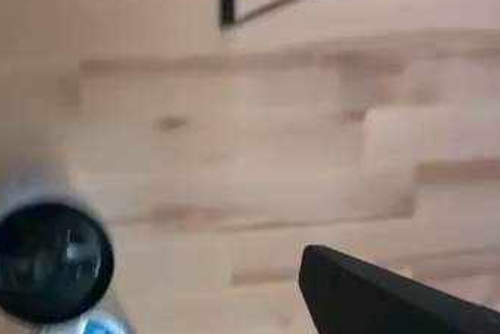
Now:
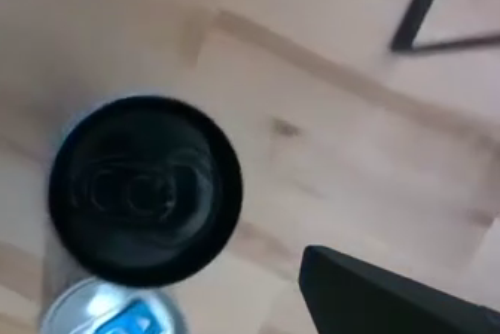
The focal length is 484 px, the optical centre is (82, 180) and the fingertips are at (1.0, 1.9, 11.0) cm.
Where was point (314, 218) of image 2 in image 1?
[234, 177]
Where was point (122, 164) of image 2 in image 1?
[29, 252]
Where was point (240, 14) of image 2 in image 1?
[97, 58]
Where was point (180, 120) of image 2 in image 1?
[57, 212]
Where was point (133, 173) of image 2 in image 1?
[38, 253]
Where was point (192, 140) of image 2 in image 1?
[69, 224]
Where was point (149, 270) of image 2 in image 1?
[81, 301]
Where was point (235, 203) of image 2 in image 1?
[108, 242]
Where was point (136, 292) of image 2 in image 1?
[85, 317]
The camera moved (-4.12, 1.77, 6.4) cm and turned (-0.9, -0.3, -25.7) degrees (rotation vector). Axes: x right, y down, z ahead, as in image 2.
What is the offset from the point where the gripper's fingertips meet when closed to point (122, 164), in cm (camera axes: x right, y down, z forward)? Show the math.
Same point in image 1: (29, 252)
Lens distortion: small
With the camera's turn undone = (29, 252) rotated by (0.9, 0.3, 25.7) degrees = (7, 215)
Shift in x = 7 - 122 = -115 px
Pixels from centre = 7 - 82 = -75 px
Depth = (focal length * move right - pixels from centre * move ahead) / shift = (484 * (-4.12) - (-75) * 6.4) / (-115) = (-1994.08 - (-480)) / (-115) = -1514.08 / (-115) = 13.2 cm
Right of the camera = (x - centre x) * depth / focal length = (122 - 82) * 13.2 / 484 = 1.1 cm
Down from the camera = (y - centre y) * depth / focal length = (164 - 180) * 13.2 / 484 = -0.4 cm
Offset = (right, down, depth) - fingertips = (1.1, -0.4, 13.2) - (1.0, 1.9, 11.0) = (0.1, -2.3, 2.2) cm
Between the fingers? no
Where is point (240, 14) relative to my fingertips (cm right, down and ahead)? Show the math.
Same point in image 1: (97, 58)
Lens distortion: small
With the camera's turn undone = (97, 58) rotated by (0.9, 0.3, 25.7) degrees = (153, 69)
Shift in x = 153 - 240 = -87 px
Pixels from centre = 153 - 82 = 71 px
Depth = (focal length * move right - pixels from centre * move ahead) / shift = (484 * (-4.12) - 71 * 6.4) / (-87) = (-1994.08 - 454.4) / (-87) = -2448.48 / (-87) = 28.1 cm
Right of the camera = (x - centre x) * depth / focal length = (240 - 82) * 28.1 / 484 = 9.2 cm
Down from the camera = (y - centre y) * depth / focal length = (14 - 180) * 28.1 / 484 = -9.6 cm
Offset = (right, down, depth) - fingertips = (9.2, -9.6, 28.1) - (1.0, 1.9, 11.0) = (8.2, -11.5, 17.1) cm
Between the fingers? no
